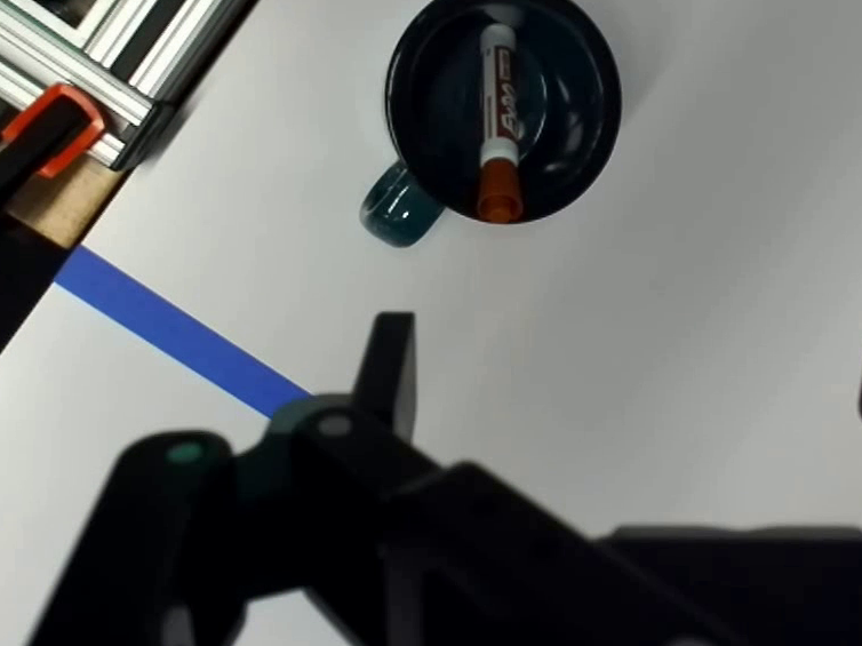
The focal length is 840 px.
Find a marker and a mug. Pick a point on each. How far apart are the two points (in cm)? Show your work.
Marker: pixel (497, 208), depth: about 34.6 cm
Mug: pixel (568, 88), depth: about 40.2 cm
Difference in the image plane: about 7.0 cm
Depth difference = 40.2 - 34.6 = 5.6 cm
Distance = sqrt(difference in the image plane^2 + depth difference^2) = sqrt(7.0^2 + 5.6^2) = 9.0 cm
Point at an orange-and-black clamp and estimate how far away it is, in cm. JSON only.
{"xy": [55, 130], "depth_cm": 36.1}
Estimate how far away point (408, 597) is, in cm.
9.7
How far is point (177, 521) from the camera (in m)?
0.09
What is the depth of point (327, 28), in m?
0.43
